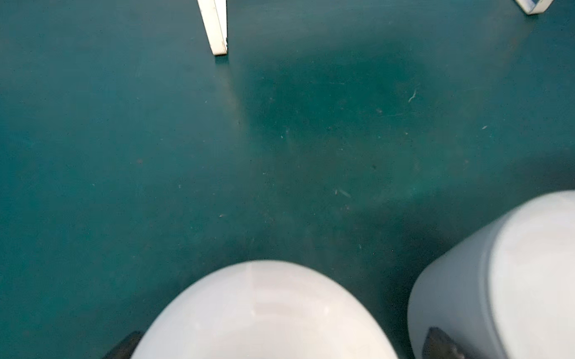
Tell me which of the spot at pixel (513,71) and the spot at pixel (27,258) is more distant from the lens.
The spot at pixel (513,71), by depth.
Tell me which of the spot at pixel (276,137) and the spot at pixel (255,257) is more distant from the lens.
The spot at pixel (276,137), by depth.
Tell me which of the spot at pixel (86,303) and the spot at pixel (504,335) is more distant from the lens.
The spot at pixel (86,303), by depth.
Checking: how far is the spot at pixel (553,272) from my camera right now?
It's roughly 0.077 metres from the lens.
